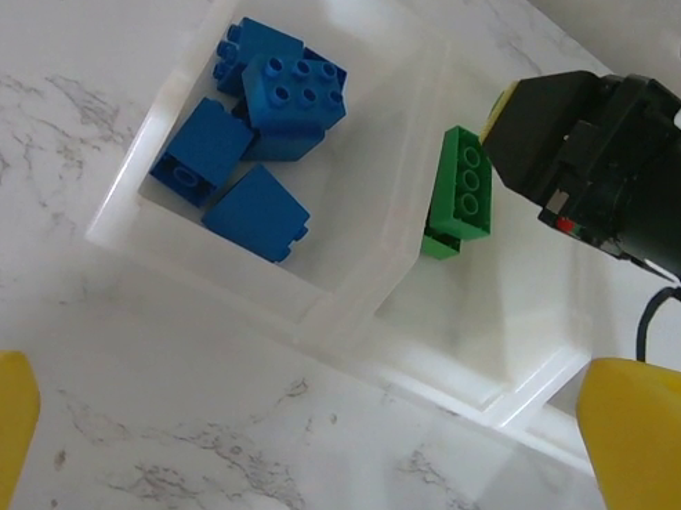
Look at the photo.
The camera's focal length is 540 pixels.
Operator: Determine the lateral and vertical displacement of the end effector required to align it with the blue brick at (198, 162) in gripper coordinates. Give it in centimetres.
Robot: Left: 5.4 centimetres; down: 3.3 centimetres
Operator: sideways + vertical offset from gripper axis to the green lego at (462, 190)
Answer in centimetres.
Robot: Right: 9.2 centimetres; down: 7.6 centimetres
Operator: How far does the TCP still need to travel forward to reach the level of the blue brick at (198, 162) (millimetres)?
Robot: 168 millimetres
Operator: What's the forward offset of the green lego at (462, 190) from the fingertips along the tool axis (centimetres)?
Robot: 22.6 centimetres
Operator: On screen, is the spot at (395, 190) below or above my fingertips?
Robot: Above
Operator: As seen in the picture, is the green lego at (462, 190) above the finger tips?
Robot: Yes
